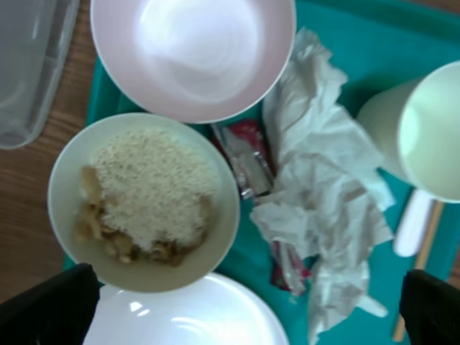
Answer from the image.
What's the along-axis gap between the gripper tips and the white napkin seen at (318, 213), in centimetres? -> 8.2 cm
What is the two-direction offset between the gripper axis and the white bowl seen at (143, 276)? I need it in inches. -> 2.9 in left, 3.6 in down
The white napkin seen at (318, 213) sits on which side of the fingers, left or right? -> right
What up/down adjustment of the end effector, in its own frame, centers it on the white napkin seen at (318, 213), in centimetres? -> 3.1 cm down
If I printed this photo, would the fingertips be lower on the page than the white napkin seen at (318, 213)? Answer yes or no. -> yes
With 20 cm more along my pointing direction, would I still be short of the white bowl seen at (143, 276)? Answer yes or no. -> no
